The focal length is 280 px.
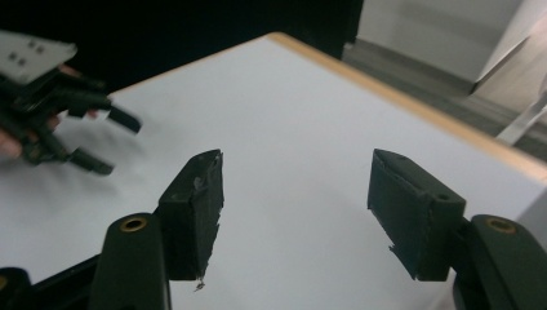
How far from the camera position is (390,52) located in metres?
1.741

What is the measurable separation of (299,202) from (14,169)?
343 millimetres

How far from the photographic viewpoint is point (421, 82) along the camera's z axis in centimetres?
156.9

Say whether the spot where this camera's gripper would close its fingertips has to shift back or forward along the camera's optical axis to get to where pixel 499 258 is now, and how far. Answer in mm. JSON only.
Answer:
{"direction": "back", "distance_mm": 59}

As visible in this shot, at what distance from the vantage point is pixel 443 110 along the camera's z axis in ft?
4.606

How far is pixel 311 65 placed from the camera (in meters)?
0.495

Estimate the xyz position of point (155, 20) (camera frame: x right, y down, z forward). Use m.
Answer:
(-0.342, -0.392, 0.812)

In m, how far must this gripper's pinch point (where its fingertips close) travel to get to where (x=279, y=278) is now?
0.172

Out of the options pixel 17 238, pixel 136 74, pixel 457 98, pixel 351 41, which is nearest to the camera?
pixel 17 238

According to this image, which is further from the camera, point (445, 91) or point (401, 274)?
point (445, 91)

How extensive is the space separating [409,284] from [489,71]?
5.741 ft

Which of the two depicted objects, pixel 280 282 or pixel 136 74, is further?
pixel 136 74

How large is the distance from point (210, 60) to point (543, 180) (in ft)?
1.677

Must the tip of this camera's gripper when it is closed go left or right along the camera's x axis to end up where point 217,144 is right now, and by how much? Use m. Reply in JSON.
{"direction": "left", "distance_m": 0.081}

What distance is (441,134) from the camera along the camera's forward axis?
1.233ft

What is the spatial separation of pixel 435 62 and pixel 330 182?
5.250ft

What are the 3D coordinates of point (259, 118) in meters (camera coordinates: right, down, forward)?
(-0.018, -0.052, 0.400)

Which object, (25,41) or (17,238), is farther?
(17,238)

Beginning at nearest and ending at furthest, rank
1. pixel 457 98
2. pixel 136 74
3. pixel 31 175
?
pixel 31 175 < pixel 136 74 < pixel 457 98

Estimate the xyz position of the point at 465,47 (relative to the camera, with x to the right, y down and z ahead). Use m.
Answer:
(0.978, -0.547, 1.417)

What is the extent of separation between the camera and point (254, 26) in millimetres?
1035

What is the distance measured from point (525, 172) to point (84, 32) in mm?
946

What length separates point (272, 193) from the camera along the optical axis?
312 mm

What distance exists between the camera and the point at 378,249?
266 millimetres

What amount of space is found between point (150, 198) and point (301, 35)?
1.090 metres

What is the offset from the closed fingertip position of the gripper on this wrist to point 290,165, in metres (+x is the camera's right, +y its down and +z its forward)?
(0.013, 0.007, 0.226)

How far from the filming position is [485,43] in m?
1.347
